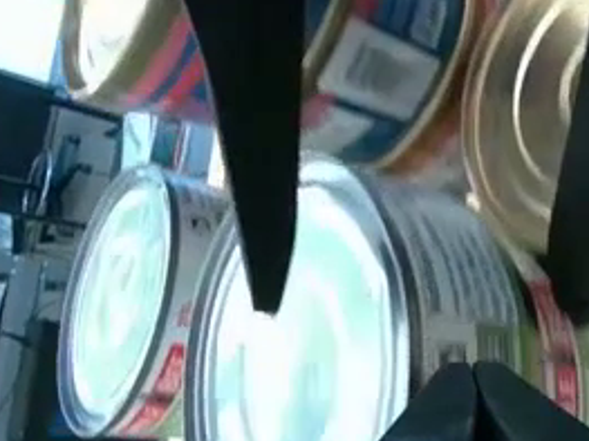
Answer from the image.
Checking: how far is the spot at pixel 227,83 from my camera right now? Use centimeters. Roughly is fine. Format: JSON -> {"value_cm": 9}
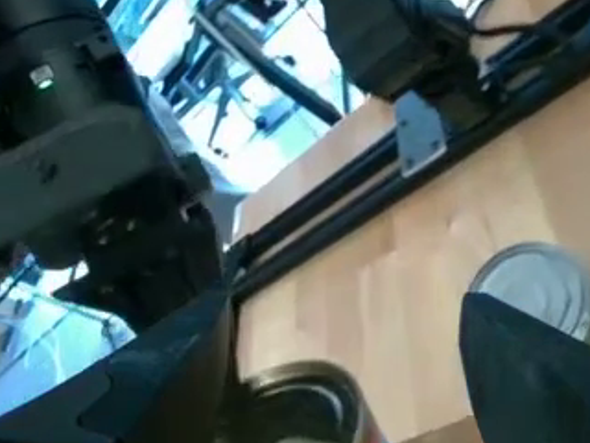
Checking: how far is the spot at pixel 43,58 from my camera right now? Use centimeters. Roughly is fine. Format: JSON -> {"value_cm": 20}
